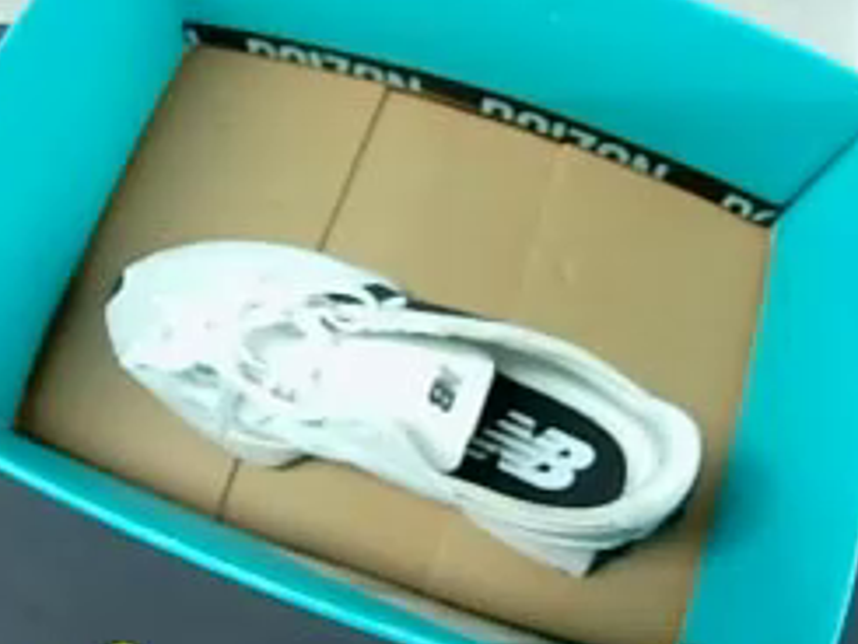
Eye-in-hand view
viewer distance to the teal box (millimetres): 329
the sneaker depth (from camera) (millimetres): 312
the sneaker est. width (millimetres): 73
